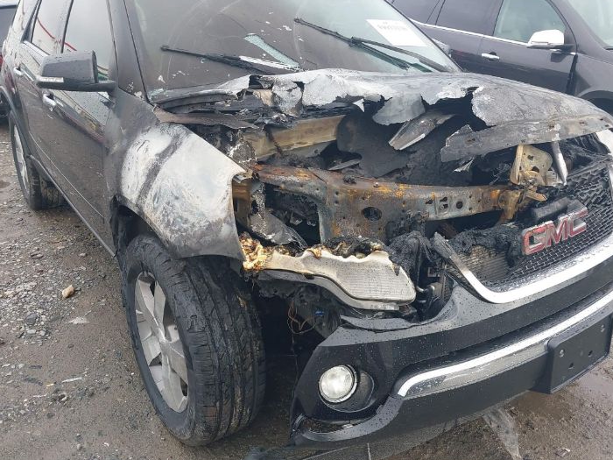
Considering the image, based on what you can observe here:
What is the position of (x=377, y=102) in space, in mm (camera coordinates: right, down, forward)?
(292, -524, 2284)

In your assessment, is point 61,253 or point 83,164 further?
point 61,253

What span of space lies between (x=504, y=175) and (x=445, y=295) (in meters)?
0.77

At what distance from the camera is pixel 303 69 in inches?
106

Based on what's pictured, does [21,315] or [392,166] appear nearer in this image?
[392,166]

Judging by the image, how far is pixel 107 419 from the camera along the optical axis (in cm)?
245

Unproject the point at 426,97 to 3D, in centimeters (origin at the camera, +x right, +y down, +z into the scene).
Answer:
(49, -54, 227)

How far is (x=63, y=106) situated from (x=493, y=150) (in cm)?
228

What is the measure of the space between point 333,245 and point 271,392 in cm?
102

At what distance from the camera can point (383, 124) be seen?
231 cm

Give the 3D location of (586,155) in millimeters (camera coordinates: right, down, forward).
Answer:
(1303, -347, 2583)

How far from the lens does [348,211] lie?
1961mm

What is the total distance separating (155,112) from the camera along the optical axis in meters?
2.18

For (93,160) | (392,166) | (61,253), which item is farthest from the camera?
(61,253)

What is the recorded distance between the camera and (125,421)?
8.01ft

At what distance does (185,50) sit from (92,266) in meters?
1.83

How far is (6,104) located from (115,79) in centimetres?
265

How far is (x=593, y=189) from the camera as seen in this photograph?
2.38 meters

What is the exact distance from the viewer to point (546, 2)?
519 centimetres

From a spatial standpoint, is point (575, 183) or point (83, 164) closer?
point (575, 183)

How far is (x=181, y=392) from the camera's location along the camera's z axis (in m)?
2.23

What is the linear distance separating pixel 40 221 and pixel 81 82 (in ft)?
7.96

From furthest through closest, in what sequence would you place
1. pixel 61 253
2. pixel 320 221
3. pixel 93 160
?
1. pixel 61 253
2. pixel 93 160
3. pixel 320 221
